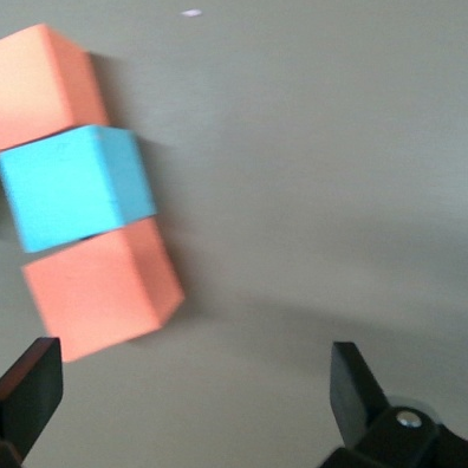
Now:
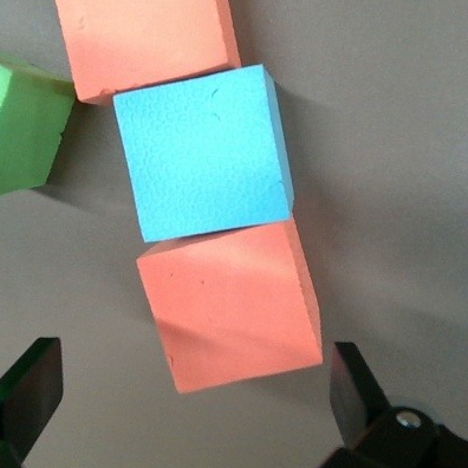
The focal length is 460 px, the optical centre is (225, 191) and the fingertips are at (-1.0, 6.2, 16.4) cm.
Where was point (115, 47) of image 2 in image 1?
out of view
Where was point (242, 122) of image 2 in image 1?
[86, 163]
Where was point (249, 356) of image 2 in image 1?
[106, 327]
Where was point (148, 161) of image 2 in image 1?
[25, 196]
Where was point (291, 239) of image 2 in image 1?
[130, 240]
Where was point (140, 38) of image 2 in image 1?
[13, 113]
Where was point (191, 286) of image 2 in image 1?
[61, 281]
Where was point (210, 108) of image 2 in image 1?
[64, 155]
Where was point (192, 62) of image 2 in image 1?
[48, 125]
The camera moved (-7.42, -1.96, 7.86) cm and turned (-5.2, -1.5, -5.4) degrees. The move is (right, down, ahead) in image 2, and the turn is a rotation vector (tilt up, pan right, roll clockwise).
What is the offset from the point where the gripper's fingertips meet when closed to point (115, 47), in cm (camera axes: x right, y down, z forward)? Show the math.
Same point in image 1: out of view, so can't triangulate
Estimated depth: about 17.7 cm
Right of the camera = (x - centre x) * depth / focal length = (115 - 225) * 17.7 / 460 = -4.2 cm
Down from the camera = (y - centre y) * depth / focal length = (47 - 191) * 17.7 / 460 = -5.5 cm
From the fingertips = (right, down, depth) - fingertips = (-4.2, -5.5, 17.7) - (-1.0, 6.2, 16.4) = (-3.2, -11.7, 1.3) cm
If I closed now, would that point be between the fingertips? no
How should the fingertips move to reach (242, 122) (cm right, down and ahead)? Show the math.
Same point in image 1: (86, 163)
Lens distortion: small
With the camera's turn undone = (86, 163) rotated by (5.2, 1.5, 5.4) degrees = (103, 109)
Disparity in x = 103 - 242 = -139 px
Pixels from centre = 103 - 225 = -122 px
Depth = (focal length * move right - pixels from centre * move ahead) / disparity = (460 * (-7.42) - (-122) * 7.86) / (-139) = (-3413.2 - (-958.92)) / (-139) = -2454.28 / (-139) = 17.7 cm
Right of the camera = (x - centre x) * depth / focal length = (242 - 225) * 17.7 / 460 = 0.7 cm
Down from the camera = (y - centre y) * depth / focal length = (122 - 191) * 17.7 / 460 = -2.7 cm
From the fingertips = (right, down, depth) - fingertips = (0.7, -2.7, 17.7) - (-1.0, 6.2, 16.4) = (1.7, -8.9, 1.3) cm
If I closed now, would that point be between the fingertips? no
